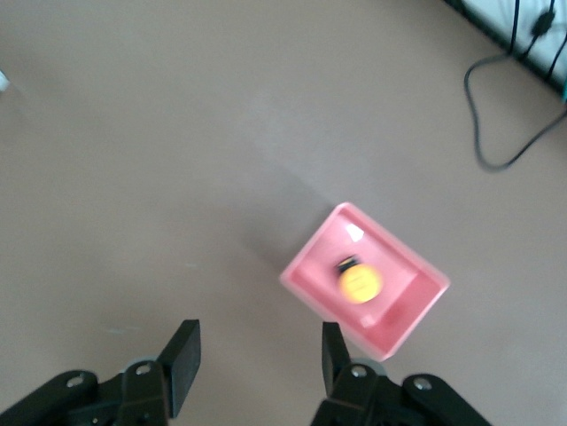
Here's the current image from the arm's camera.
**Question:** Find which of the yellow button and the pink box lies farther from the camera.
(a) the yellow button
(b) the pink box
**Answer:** b

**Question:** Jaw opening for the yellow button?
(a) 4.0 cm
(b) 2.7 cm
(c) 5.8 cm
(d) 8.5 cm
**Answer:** a

